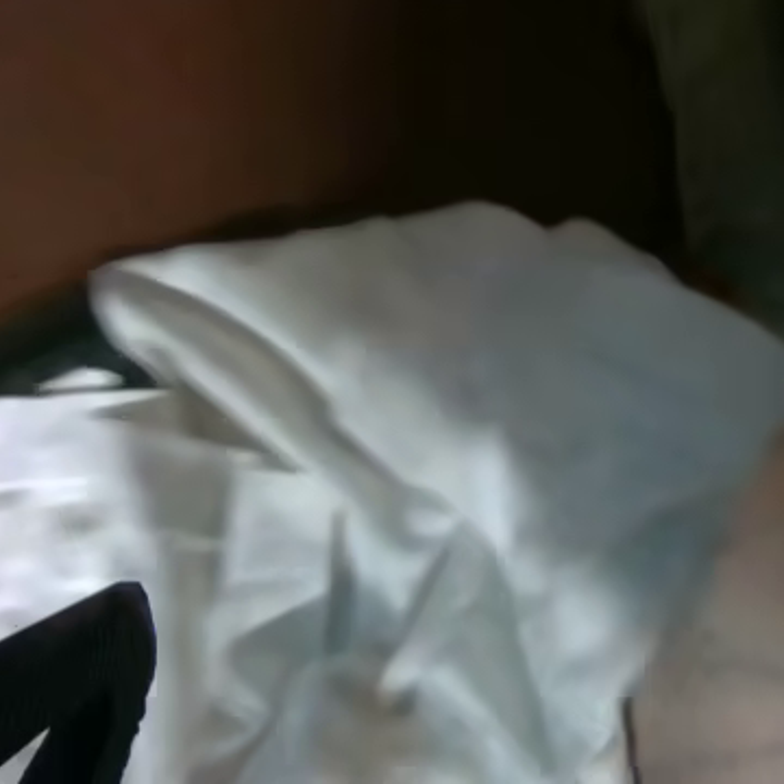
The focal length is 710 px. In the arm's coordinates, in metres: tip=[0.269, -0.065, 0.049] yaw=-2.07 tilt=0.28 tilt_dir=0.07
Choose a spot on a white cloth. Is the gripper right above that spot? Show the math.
White cloth: pixel (410, 497)
Spot straight below the gripper: (531, 530)
Error right in the picture ~ -0.026 m
Error up in the picture ~ 0.003 m
Picture right, in the arm's axes = (cos(yaw), sin(yaw)) = (cos(-2.07), sin(-2.07)) = (-0.479, -0.878)
Picture up, in the arm's axes = (-sin(yaw), cos(yaw)) = (0.878, -0.479)
Move = error right * picture right + error up * picture up = -0.026 * (-0.479, -0.878) + 0.003 * (0.878, -0.479) = (0.015, 0.021) m
New position = tip + move = (0.269, -0.065) + (0.015, 0.021) = (0.284, -0.044) m
Distance to move = sqrt(0.015**2 + 0.021**2) = 0.026 m
Lined up (within 0.02 m)? 0.026 >= 0.02, so no
